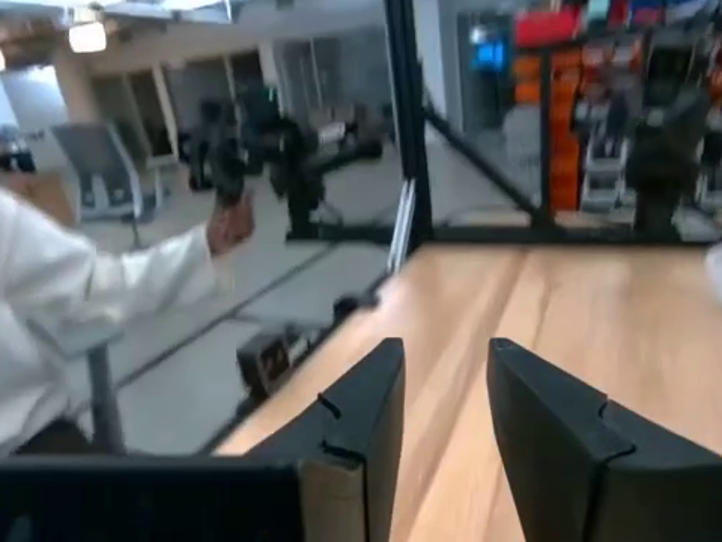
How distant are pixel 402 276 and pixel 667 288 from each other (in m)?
0.340

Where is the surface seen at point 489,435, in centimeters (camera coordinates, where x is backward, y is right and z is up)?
(-36.7, 10.0, -12.7)

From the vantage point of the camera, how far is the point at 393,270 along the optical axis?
727mm

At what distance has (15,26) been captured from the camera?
423.6 cm

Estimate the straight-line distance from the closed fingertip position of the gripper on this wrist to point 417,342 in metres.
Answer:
0.418

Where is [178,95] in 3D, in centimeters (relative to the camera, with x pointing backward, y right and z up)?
(-449.2, -163.5, 157.8)

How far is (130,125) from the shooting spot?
14.906ft

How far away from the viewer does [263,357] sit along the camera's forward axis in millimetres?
456

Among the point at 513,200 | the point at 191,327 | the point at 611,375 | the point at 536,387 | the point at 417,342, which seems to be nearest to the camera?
the point at 536,387

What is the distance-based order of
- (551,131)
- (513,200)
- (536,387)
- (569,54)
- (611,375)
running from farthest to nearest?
1. (551,131)
2. (569,54)
3. (513,200)
4. (611,375)
5. (536,387)

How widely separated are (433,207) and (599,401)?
163.4 centimetres

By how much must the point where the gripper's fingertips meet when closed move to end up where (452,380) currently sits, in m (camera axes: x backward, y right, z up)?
(-0.336, 0.066, -0.082)

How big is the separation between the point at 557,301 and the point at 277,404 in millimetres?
335

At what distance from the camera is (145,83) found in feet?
14.584

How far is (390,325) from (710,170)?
2.101 metres

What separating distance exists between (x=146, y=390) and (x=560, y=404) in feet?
7.499

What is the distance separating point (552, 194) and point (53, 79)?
4330 mm

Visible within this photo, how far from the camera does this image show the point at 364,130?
989mm

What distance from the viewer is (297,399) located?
0.452 metres

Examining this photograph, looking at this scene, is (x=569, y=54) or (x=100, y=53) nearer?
(x=569, y=54)

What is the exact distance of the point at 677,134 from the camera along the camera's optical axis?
49.3cm

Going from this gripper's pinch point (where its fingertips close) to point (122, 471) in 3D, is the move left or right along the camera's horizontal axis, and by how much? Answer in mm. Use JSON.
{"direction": "left", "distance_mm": 36}

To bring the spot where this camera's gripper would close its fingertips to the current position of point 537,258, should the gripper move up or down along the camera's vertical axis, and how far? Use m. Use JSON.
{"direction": "up", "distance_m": 0.038}

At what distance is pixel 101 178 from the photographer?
11.695 feet

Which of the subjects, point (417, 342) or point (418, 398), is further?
point (417, 342)

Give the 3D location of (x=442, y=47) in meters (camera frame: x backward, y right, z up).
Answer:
(-4.649, 0.800, 2.163)

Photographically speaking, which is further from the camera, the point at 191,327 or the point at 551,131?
the point at 191,327
